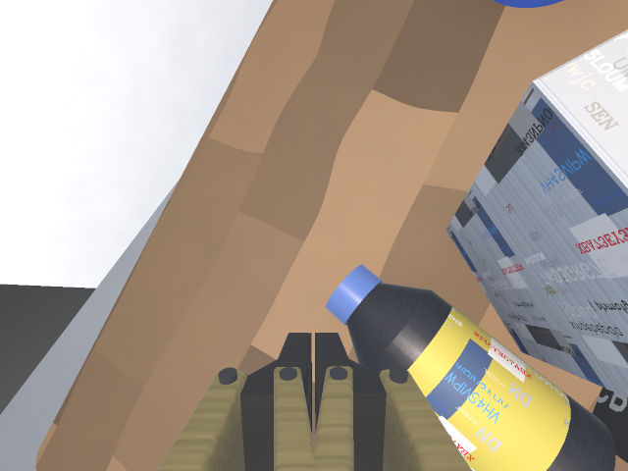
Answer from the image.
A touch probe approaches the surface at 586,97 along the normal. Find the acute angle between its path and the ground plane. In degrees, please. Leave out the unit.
90

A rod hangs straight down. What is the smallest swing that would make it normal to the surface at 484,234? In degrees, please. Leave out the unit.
90

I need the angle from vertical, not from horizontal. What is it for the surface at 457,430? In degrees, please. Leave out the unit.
66

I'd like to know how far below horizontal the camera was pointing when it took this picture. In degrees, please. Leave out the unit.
69

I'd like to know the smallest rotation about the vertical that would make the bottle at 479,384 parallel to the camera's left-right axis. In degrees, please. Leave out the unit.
41

